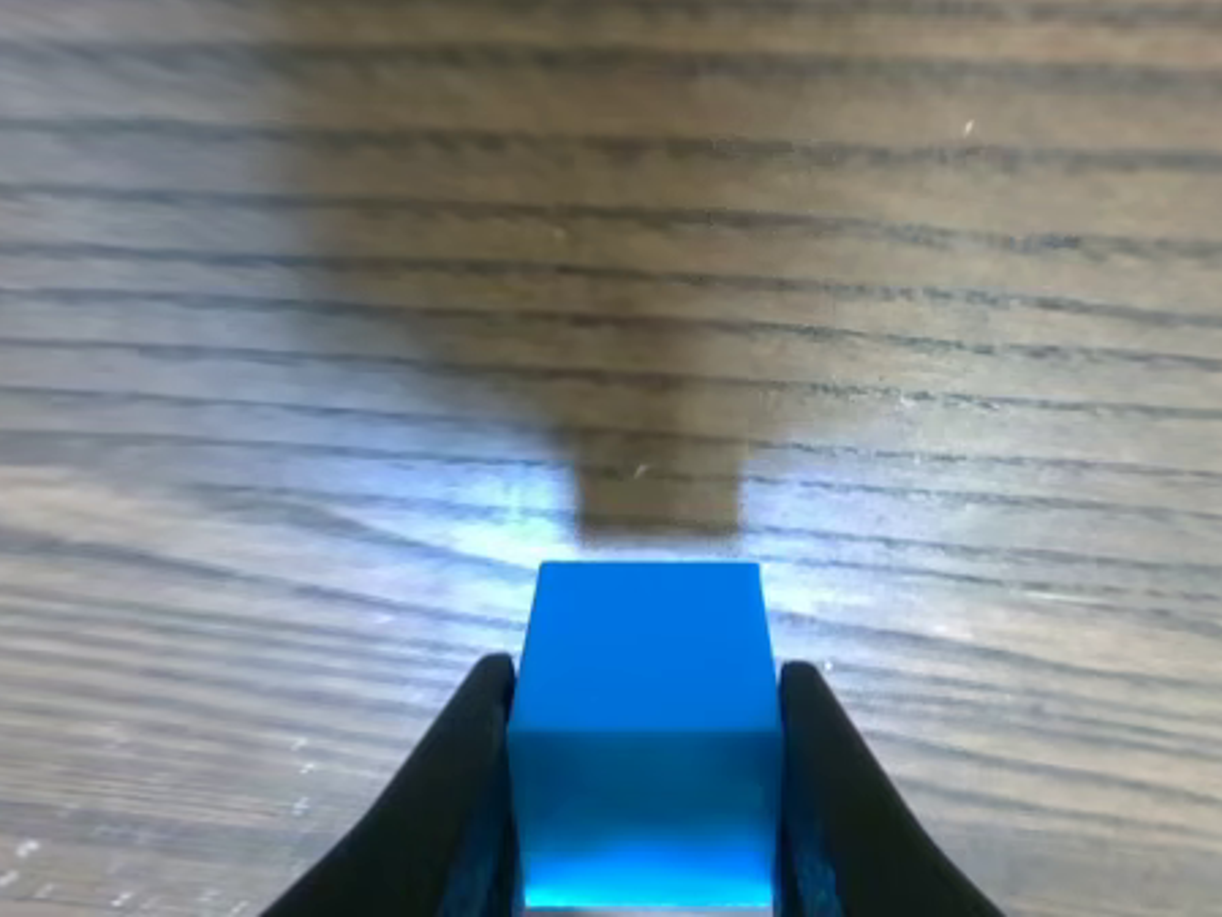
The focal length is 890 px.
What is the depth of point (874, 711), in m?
0.149
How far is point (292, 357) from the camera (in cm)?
12.1
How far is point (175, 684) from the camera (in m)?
0.145
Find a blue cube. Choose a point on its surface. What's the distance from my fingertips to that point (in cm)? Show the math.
Where the fingertips would meet: pixel (660, 710), depth: about 9.9 cm
Blue cube: pixel (646, 717), depth: about 8.3 cm
Forward = object depth - fingertip depth = 8.3 - 9.9 = -1.6 cm
Right of the fingertips: about -0.1 cm
Down from the fingertips: about -0.4 cm
Distance = sqrt(forward^2 + right^2 + down^2) = sqrt((-1.6)^2 + (-0.1)^2 + (-0.4)^2) = 1.7 cm
